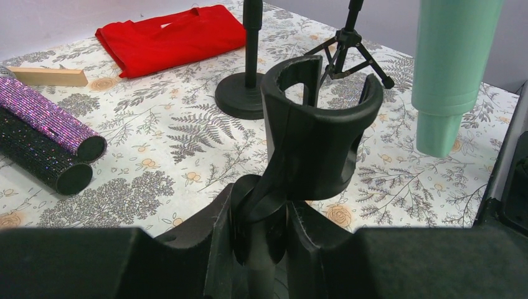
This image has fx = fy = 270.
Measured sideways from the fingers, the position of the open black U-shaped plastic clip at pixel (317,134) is 1.9 centimeters right.
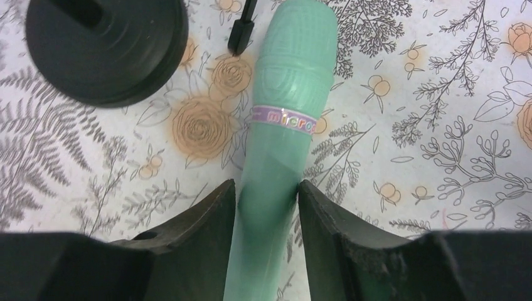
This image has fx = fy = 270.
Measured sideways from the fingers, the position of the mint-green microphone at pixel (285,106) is 0.9 centimeters right.
